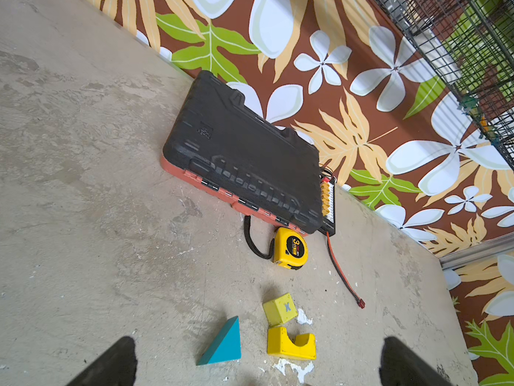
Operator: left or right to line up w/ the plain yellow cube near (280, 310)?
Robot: For the plain yellow cube near (280, 310), it's right.
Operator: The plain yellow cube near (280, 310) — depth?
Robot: The plain yellow cube near (280, 310) sits about 321 millimetres away.
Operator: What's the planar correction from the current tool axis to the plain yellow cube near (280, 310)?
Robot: To center the plain yellow cube near (280, 310) on the tool axis, the gripper moves 32 millimetres to the right and 163 millimetres down.
